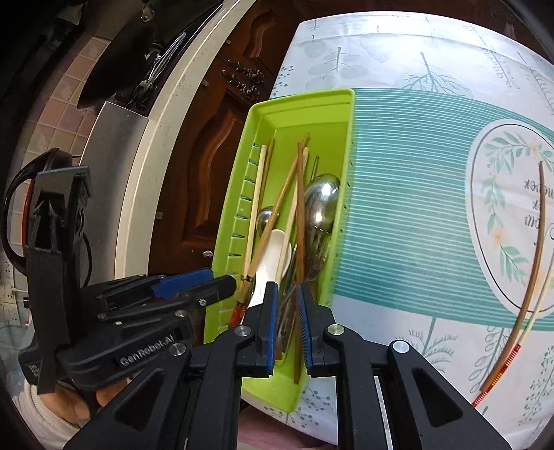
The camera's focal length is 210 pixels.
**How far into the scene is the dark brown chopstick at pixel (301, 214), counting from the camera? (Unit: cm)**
roughly 19.8 cm

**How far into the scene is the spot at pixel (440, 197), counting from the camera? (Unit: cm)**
roughly 14.7 cm

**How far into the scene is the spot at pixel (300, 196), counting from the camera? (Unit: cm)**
roughly 20.4 cm

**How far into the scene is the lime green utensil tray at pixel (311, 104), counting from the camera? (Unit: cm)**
roughly 18.1 cm

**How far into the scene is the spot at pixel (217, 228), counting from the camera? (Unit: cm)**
roughly 38.7 cm

